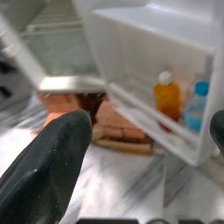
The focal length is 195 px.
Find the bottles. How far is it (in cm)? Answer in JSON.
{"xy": [168, 97], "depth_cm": 47.3}
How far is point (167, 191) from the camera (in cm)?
75.4
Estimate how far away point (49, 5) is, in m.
0.840
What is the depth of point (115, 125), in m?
0.817
